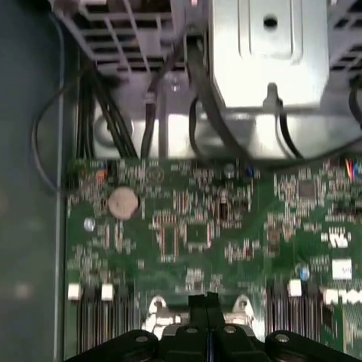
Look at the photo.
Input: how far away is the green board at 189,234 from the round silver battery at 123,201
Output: 4.9 cm
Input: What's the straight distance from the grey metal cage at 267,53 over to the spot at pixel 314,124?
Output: 11.1 cm
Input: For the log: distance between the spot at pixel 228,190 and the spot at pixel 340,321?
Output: 10.0 cm
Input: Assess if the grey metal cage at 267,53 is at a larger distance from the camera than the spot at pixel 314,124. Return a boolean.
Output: False
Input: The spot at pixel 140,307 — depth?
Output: 19.7 cm
